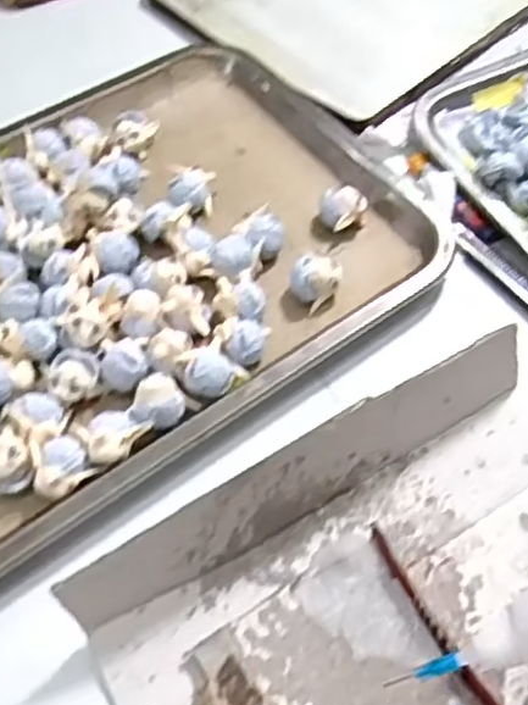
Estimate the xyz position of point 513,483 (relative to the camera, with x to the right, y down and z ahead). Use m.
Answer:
(0.119, 0.062, 0.354)

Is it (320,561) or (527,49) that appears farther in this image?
(527,49)

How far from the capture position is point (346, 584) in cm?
33.0

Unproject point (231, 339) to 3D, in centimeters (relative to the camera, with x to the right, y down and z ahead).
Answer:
(-1.6, -0.7, 37.8)

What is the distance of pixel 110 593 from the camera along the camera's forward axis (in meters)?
0.31

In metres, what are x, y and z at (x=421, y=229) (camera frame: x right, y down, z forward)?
(0.090, -0.070, 0.422)

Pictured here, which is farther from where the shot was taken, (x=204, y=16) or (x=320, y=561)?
(x=204, y=16)

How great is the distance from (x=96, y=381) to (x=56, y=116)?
19.1 centimetres

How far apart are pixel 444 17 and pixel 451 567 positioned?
0.40 metres

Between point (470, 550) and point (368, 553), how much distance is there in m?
0.05

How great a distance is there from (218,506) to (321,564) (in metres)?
0.06

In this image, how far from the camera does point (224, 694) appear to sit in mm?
309

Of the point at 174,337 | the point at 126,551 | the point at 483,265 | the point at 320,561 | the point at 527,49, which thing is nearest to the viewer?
the point at 126,551

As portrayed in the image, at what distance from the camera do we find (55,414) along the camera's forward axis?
363 mm

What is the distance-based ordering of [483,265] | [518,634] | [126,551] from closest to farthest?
[518,634], [126,551], [483,265]

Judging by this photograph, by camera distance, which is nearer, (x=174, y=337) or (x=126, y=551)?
(x=126, y=551)

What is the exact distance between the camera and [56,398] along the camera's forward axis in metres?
0.37

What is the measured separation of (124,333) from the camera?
1.280ft

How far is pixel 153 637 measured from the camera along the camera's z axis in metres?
0.32

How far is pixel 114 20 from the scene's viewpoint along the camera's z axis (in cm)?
55.5

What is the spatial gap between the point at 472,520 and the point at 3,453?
215 millimetres

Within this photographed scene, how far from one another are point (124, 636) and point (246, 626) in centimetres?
5.1

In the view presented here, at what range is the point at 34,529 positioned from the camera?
1.095ft
